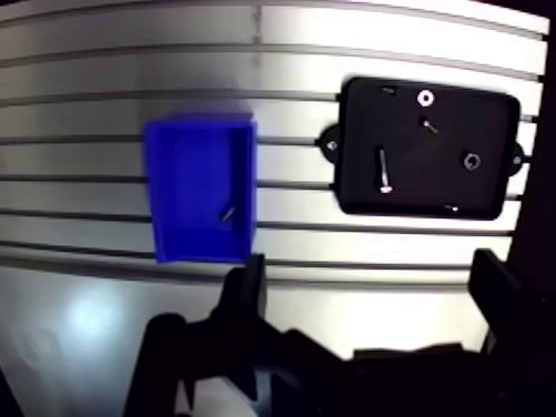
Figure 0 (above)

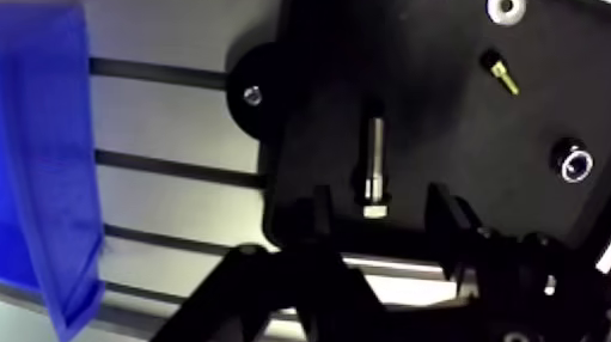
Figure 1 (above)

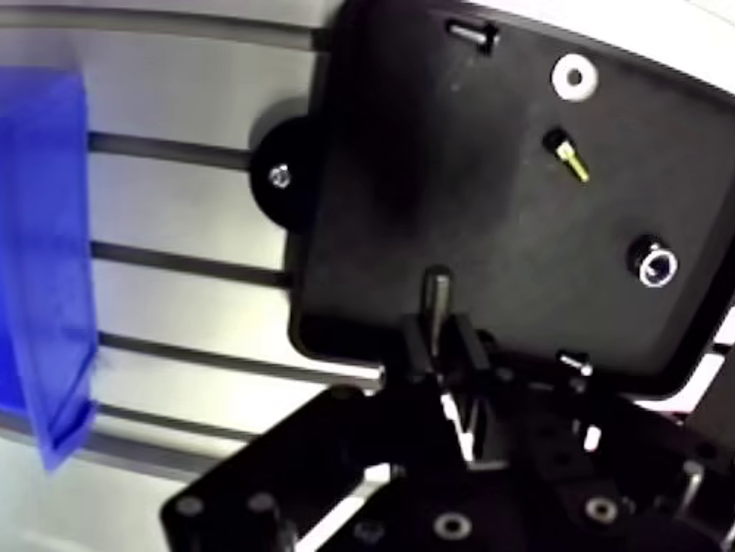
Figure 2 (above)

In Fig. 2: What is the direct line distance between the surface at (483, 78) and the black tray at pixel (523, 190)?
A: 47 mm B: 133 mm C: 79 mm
A
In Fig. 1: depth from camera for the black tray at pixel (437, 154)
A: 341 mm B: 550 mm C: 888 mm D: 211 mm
D
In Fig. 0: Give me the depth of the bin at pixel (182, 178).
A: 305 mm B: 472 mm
B
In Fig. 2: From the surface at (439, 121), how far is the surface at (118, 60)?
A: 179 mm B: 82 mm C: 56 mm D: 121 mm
D
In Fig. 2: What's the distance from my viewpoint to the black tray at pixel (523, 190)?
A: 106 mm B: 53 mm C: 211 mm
C
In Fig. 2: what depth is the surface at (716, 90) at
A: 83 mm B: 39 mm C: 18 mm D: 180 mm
D
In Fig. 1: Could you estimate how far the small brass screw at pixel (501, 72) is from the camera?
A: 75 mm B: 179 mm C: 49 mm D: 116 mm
B
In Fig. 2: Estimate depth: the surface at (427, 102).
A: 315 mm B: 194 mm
B
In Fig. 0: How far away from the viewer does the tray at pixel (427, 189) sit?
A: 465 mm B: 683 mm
A
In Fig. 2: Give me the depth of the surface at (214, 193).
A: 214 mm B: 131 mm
A
